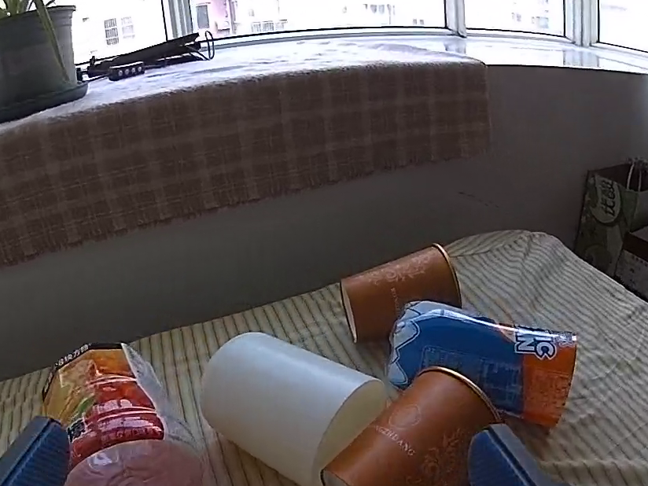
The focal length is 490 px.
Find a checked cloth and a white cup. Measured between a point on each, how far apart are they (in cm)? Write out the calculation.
Checked cloth: pixel (145, 168), depth ≈ 45.3 cm
White cup: pixel (286, 412), depth ≈ 24.6 cm
Gap in the image plane ≈ 22.2 cm
Depth gap = 45.3 - 24.6 = 20.7 cm
Total distance = √(gap in the image plane² + depth gap²) = √(22.2² + 20.7²) = 30.4 cm
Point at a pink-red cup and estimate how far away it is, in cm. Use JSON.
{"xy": [121, 443], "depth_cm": 21.3}
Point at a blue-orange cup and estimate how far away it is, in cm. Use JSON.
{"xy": [491, 365], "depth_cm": 27.4}
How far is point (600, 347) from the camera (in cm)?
33.3
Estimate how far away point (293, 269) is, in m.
0.562
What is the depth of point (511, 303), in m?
0.394
